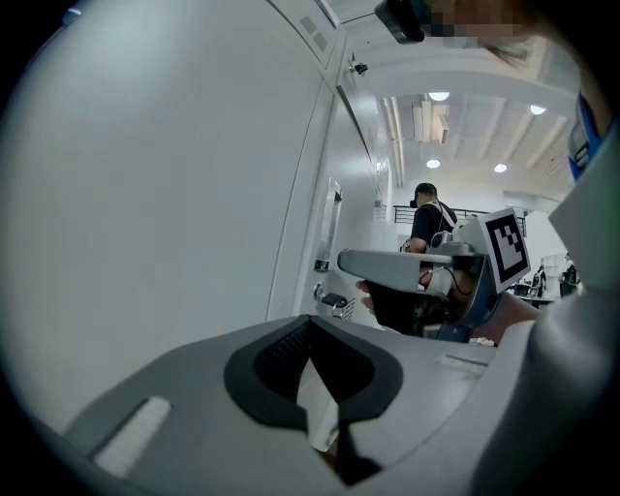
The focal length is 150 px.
Q: For this image, determine the depth of the spot at [357, 296].
A: 13.7 inches
Q: Order the spot at [230, 204] and the spot at [297, 271] by distance to the camera: which is closest?
A: The spot at [230, 204]
Q: How far away does the spot at [201, 199] sit from the point where this was shot?
A: 2.6 inches
